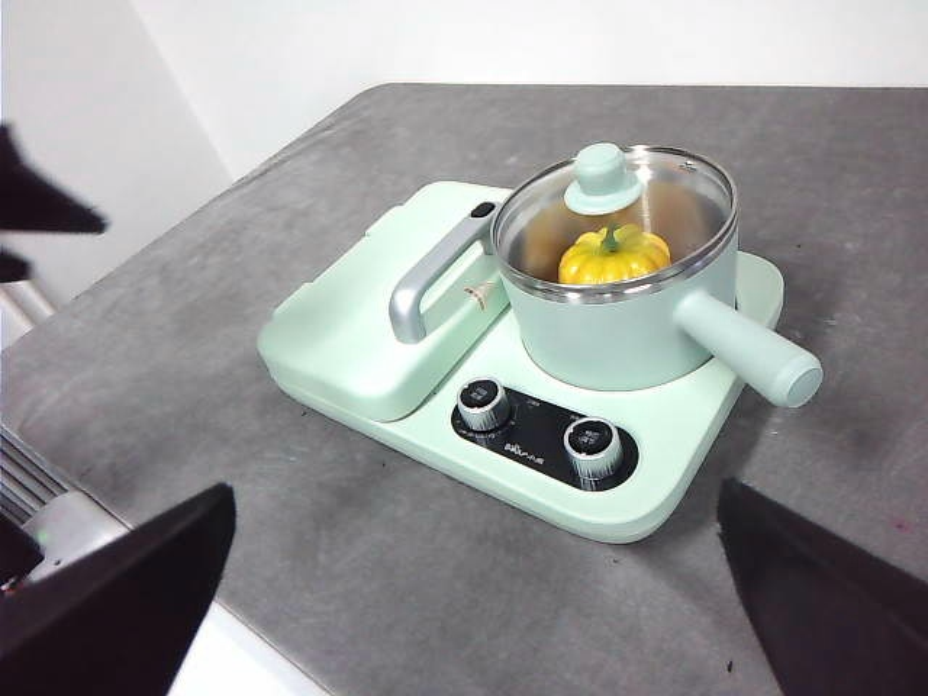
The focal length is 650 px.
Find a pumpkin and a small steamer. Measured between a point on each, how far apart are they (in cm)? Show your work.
Pumpkin: at (612, 257), depth ≈ 45.0 cm
Small steamer: at (616, 331), depth ≈ 39.2 cm
Difference across the image ≈ 5.3 cm
Depth difference = 45.0 - 39.2 = 5.8 cm
Straight-line distance = √(difference across the image² + depth difference²) = √(5.3² + 5.8²) = 7.9 cm
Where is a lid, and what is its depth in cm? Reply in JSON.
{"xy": [616, 218], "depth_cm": 44.9}
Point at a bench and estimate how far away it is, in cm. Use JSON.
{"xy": [364, 582], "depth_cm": 44.4}
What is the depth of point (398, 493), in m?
0.49
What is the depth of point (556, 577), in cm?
40.9
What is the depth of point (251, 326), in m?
0.70
